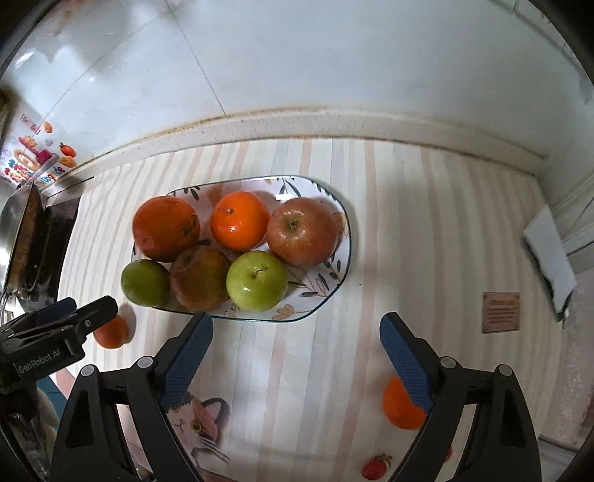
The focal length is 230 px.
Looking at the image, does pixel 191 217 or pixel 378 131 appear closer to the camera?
pixel 191 217

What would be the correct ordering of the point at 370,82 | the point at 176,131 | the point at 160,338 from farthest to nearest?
the point at 176,131 → the point at 160,338 → the point at 370,82

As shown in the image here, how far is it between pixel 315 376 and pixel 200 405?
5.57 inches

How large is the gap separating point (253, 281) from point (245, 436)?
184 mm

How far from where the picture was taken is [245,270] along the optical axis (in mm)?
177

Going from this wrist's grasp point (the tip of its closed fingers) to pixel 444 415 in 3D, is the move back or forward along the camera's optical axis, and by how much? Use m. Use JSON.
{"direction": "back", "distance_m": 0.086}

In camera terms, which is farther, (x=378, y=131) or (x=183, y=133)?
(x=183, y=133)

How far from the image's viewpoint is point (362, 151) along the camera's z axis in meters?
0.274

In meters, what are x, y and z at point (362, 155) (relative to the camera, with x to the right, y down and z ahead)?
(0.087, -0.125, 0.272)

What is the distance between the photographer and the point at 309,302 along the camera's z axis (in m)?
0.207

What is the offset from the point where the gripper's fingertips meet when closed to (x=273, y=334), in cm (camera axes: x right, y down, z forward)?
(-2.4, 4.8, 9.4)

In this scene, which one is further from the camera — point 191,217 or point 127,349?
point 127,349

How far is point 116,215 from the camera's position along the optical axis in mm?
320

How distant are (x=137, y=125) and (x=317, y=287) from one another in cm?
38.8

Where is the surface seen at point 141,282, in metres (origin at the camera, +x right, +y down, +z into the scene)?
(-0.158, 0.032, 0.196)

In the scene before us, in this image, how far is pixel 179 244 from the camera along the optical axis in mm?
211

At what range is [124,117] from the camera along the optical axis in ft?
0.827

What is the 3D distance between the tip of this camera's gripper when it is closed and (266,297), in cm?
5.2

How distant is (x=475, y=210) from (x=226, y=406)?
383mm

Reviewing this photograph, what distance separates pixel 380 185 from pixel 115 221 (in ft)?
1.412

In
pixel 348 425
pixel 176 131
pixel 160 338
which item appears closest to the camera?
pixel 348 425

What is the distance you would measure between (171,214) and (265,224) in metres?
0.097

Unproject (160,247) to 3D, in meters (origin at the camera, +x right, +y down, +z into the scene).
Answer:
(-0.134, -0.004, 0.200)

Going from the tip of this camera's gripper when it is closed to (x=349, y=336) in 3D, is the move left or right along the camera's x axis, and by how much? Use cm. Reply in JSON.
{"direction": "right", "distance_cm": 5.2}

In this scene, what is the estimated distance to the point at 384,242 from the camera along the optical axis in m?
0.235

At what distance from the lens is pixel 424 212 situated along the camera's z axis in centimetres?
23.8

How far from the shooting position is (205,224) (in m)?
0.267
